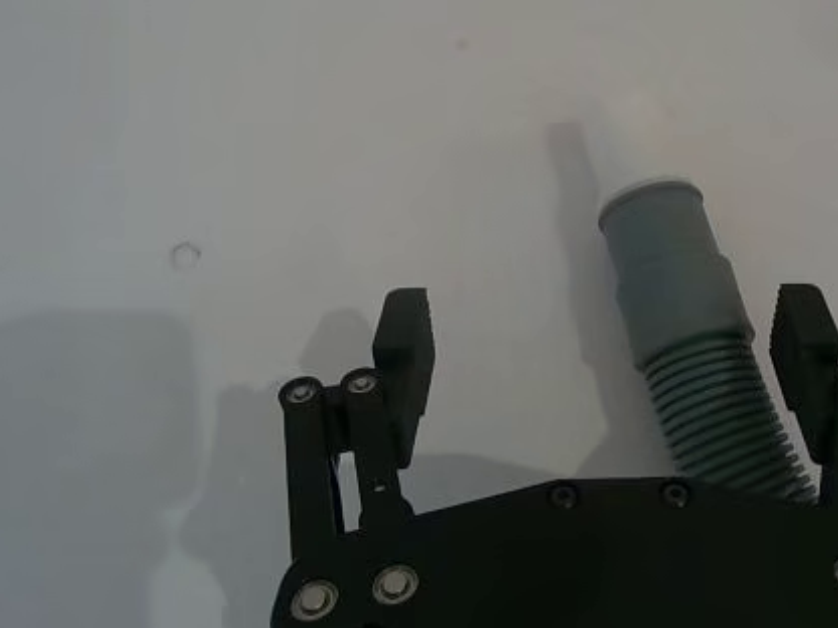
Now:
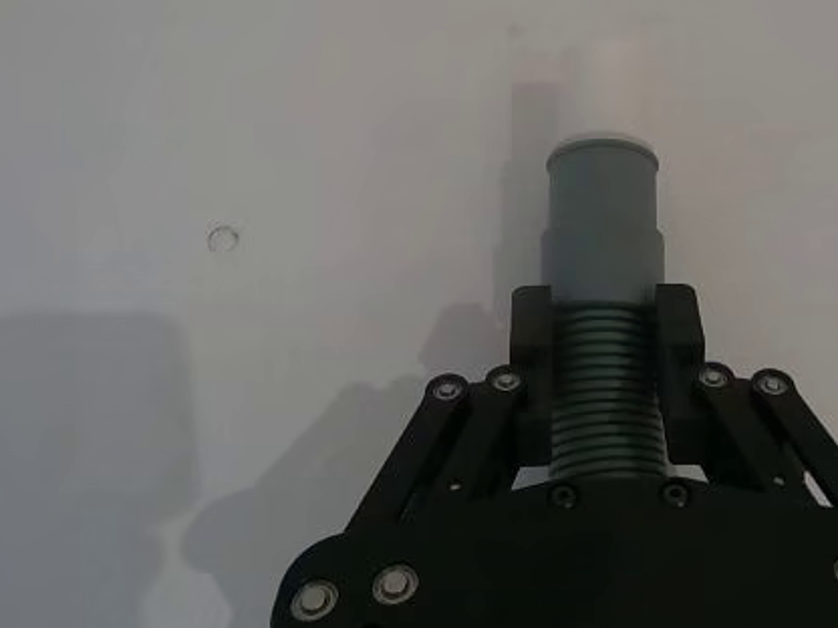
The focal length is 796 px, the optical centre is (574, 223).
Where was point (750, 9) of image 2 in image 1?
[696, 19]
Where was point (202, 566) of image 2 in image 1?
[196, 561]
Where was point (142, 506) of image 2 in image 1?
[139, 508]
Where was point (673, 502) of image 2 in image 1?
on the gripper
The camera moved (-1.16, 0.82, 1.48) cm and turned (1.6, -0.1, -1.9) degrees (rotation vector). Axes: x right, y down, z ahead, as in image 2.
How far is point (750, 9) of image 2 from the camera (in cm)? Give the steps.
In image 1: (696, 19)
Lens distortion: small
With the camera's turn undone = (696, 19) rotated by (-1.6, 0.1, 1.9) degrees = (703, 47)
Parallax in x = 703 - 750 = -47 px
Pixels from centre = 703 - 574 = 129 px
Depth = (focal length · move right - pixels from centre · move ahead) / parallax = (796 · (-1.16) - 129 · 1.48) / (-47) = (-923.36 - 190.92) / (-47) = -1114.28 / (-47) = 23.7 cm
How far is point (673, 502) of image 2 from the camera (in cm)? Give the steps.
In image 1: it moves with the camera, so can't triangulate
Depth by eye ≈ 11.2 cm
